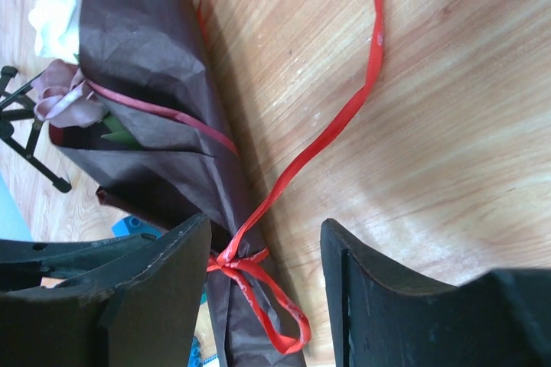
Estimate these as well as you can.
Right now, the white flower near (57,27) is one hundred fifty-one millimetres from the gripper tips.
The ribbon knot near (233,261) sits fifty-one millimetres from the gripper's fingertips.
